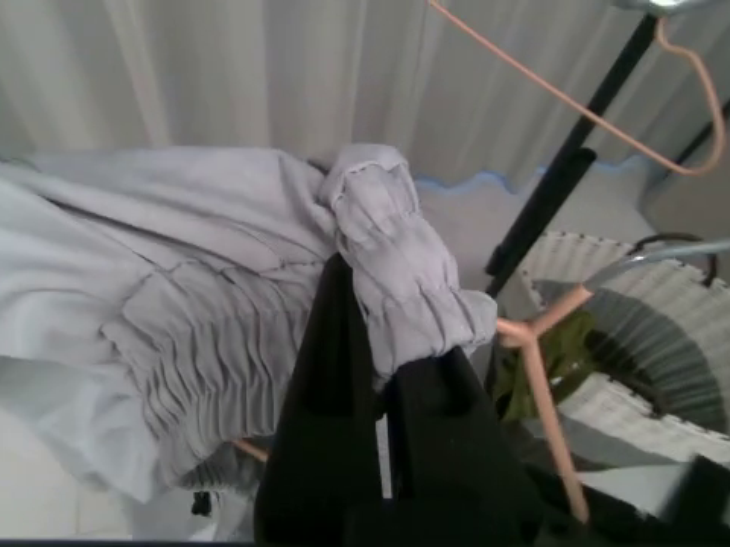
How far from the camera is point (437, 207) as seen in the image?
63.15 inches

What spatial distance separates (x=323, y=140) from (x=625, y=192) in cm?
110.2

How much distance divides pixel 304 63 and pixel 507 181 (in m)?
0.832

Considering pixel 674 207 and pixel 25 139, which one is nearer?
pixel 25 139

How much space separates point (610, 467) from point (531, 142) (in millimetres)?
928

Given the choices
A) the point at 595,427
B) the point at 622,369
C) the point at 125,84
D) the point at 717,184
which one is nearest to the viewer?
the point at 595,427

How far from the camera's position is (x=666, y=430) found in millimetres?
844

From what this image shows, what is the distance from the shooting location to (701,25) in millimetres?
1339

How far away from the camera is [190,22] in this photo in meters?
0.977

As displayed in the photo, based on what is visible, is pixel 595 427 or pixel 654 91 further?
pixel 654 91

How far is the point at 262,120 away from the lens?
3.987 ft

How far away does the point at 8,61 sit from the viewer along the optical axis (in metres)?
0.941

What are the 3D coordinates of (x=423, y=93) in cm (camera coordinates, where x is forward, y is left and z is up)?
(122.2, -14.1, 44.2)

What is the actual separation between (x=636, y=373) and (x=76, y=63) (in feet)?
4.599

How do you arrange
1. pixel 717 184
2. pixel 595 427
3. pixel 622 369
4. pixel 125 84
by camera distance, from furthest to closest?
pixel 717 184, pixel 622 369, pixel 125 84, pixel 595 427

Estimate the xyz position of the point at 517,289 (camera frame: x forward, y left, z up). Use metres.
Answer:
(0.950, -0.284, -0.030)

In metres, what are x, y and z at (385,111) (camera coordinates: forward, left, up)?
(1.286, -0.051, 0.420)

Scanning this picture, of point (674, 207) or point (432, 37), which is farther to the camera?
point (674, 207)

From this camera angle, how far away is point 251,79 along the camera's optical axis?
3.670ft

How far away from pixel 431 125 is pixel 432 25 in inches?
13.78

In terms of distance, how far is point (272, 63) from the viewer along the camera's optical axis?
1091 millimetres

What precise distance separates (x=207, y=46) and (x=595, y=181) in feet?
4.473

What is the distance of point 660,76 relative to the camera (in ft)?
4.818
